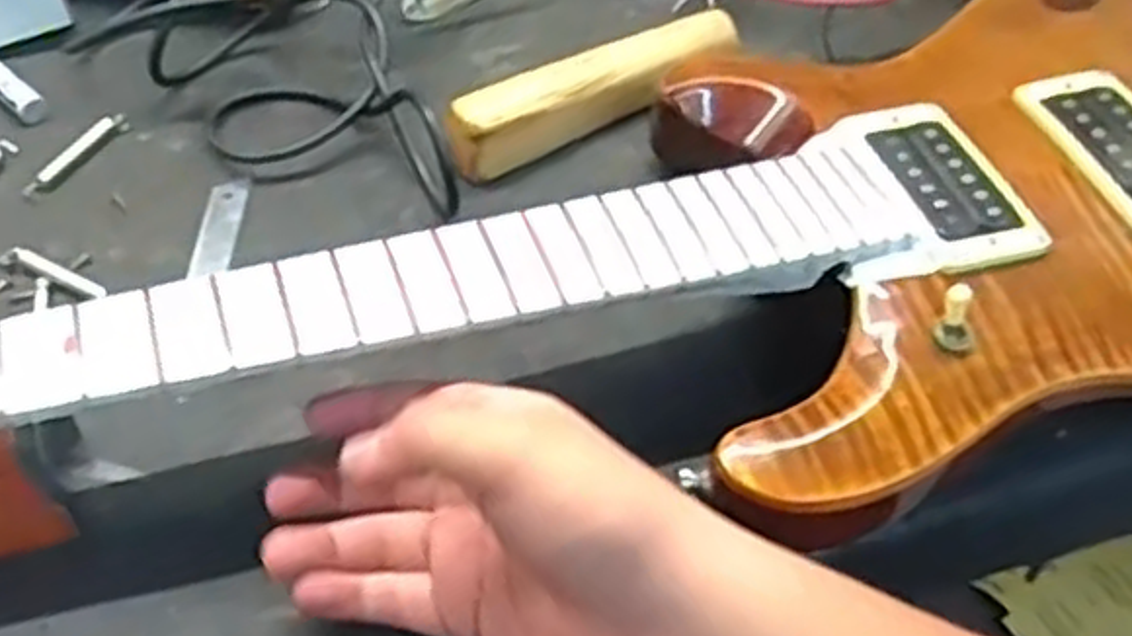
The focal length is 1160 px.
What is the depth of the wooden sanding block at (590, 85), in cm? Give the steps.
Edges: (449, 151), (735, 28)
True size: about 15.5 cm
Size in the image = sqrt((735 - 449)^2 + (151 - 28)^2) = 311 px
Distance from the camera = focal length * true size / size in the image = 1160 * 15.5 / 311 = 57.8 cm
